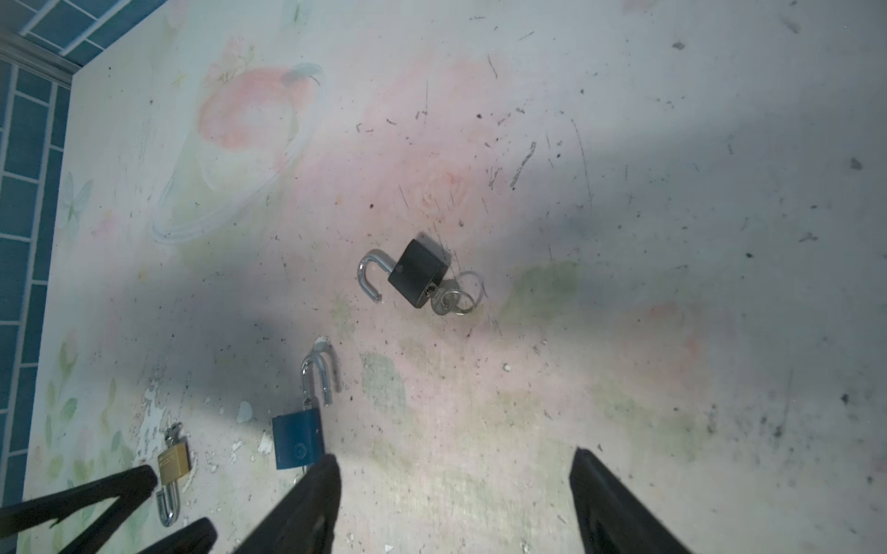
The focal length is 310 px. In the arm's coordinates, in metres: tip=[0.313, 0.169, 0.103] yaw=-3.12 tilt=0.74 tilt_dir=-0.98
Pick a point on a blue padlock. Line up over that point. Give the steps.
Blue padlock: pixel (297, 430)
Where the gripper would land: (520, 407)
Error right in the image ≈ -0.158 m
Error up in the image ≈ -0.024 m
Image right, in the arm's axes = (cos(yaw), sin(yaw)) = (cos(-3.12), sin(-3.12)) = (-1.000, -0.022)
Image up, in the arm's axes = (-sin(yaw), cos(yaw)) = (0.022, -1.000)
Move = error right × image right + error up × image up = -0.158 × (-1.000, -0.022) + (-0.024) × (0.022, -1.000) = (0.157, 0.027) m
Goal = tip + move = (0.313, 0.169) + (0.157, 0.027) = (0.470, 0.196) m
Length of the move = √(0.157² + 0.027²) = 0.159 m
Lined up already (within 0.02 m)? 0.159 ≥ 0.02, so no
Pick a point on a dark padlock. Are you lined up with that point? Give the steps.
Dark padlock: pixel (417, 273)
Where the gripper would land: (520, 407)
Error right in the image ≈ -0.058 m
Error up in the image ≈ 0.074 m
Image right, in the arm's axes = (cos(yaw), sin(yaw)) = (cos(-3.12), sin(-3.12)) = (-1.000, -0.022)
Image up, in the arm's axes = (-sin(yaw), cos(yaw)) = (0.022, -1.000)
Move = error right × image right + error up × image up = -0.058 × (-1.000, -0.022) + 0.074 × (0.022, -1.000) = (0.060, -0.073) m
Goal = tip + move = (0.313, 0.169) + (0.060, -0.073) = (0.373, 0.096) m
Length of the move = √(0.060² + (-0.073)²) = 0.094 m
Lined up (within 0.02 m)? 0.094 ≥ 0.02, so no
